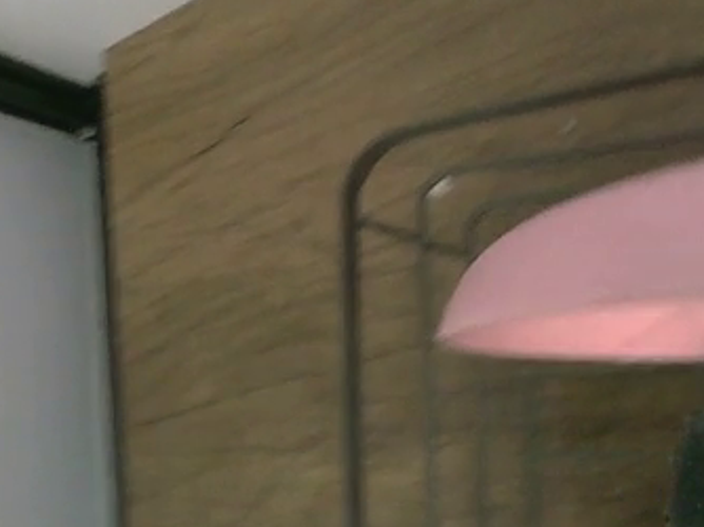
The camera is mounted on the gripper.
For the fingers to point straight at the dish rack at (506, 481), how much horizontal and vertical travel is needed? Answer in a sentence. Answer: Shift it 8.8 cm to the right and 17.7 cm down.
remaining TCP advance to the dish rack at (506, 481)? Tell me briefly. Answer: Approximately 17.3 cm.
